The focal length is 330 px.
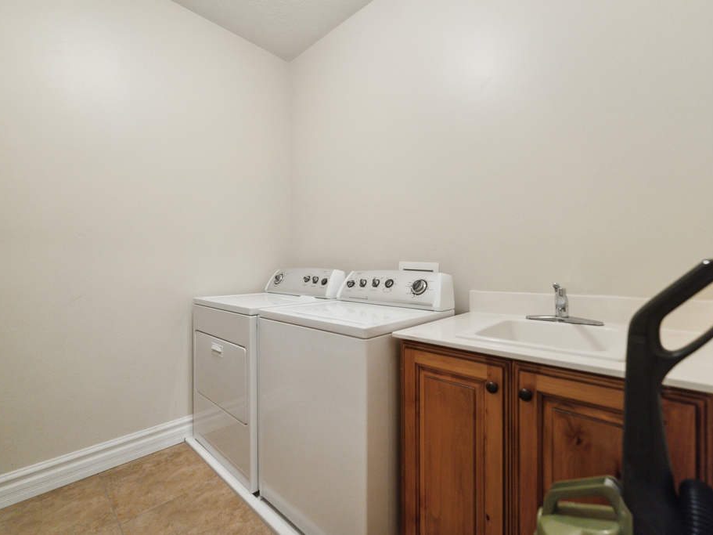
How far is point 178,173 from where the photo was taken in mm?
2014

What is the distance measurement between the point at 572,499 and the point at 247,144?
2474 millimetres

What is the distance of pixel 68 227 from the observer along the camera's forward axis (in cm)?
164

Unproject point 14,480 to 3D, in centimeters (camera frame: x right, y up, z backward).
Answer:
(-152, -95, -148)

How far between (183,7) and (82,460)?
2.61 m

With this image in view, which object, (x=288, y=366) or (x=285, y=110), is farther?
(x=285, y=110)

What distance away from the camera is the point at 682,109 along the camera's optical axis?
1135 mm

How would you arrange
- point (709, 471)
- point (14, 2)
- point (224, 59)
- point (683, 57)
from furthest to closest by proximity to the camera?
point (224, 59) → point (14, 2) → point (683, 57) → point (709, 471)

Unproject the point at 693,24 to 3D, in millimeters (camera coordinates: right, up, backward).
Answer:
(1123, 808, -1114)

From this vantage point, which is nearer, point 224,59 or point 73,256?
point 73,256

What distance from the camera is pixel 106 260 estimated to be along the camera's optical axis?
1755mm

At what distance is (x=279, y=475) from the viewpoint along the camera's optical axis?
1404 mm

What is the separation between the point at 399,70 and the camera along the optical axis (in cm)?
192

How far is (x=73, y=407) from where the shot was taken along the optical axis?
5.43ft

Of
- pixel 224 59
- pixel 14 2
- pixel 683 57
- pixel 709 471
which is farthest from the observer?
pixel 224 59

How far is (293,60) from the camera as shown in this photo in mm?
2617

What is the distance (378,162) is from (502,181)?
0.77m

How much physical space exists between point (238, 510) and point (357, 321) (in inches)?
40.3

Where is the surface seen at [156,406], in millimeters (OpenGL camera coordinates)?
(-1153, -799, -1923)

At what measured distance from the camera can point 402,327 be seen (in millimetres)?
1263

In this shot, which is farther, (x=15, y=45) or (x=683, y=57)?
(x=15, y=45)

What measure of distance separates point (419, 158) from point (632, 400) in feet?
5.00

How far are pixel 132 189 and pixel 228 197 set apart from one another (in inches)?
21.8
